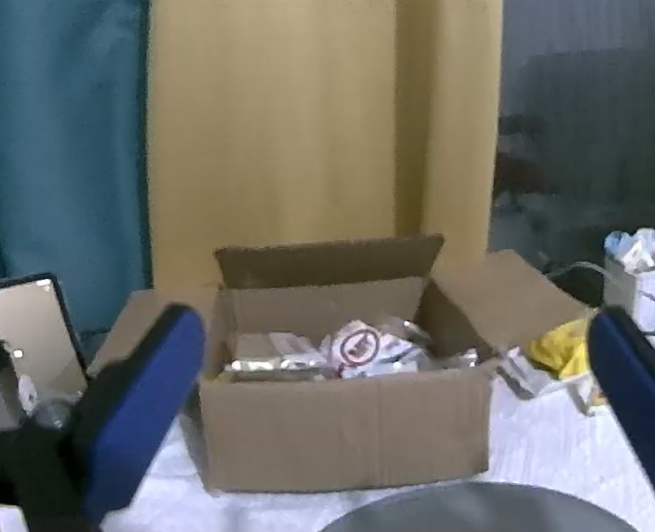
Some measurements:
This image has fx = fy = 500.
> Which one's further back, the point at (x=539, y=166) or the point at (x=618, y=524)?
My answer is the point at (x=539, y=166).
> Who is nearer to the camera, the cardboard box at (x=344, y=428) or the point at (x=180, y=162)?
It's the cardboard box at (x=344, y=428).
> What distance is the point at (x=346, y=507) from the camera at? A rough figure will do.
Roughly 43 centimeters.
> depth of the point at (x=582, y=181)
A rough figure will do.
Its depth is about 90 centimeters.
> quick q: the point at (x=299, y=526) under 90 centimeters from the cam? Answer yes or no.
yes
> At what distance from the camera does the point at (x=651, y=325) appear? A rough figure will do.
It's 62 centimeters away.
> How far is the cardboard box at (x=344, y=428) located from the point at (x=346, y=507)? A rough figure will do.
My estimate is 9 centimeters.
